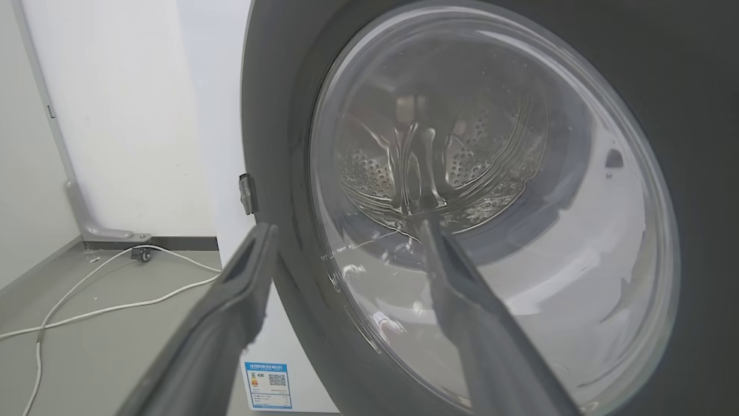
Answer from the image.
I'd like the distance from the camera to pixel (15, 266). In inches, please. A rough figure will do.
35 in

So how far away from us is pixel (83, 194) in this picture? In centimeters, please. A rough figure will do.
109 cm

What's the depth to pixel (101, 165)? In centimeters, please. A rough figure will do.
105 cm

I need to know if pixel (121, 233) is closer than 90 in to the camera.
yes

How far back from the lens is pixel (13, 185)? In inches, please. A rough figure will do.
35 in

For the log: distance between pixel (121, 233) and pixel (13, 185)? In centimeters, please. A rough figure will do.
30 cm

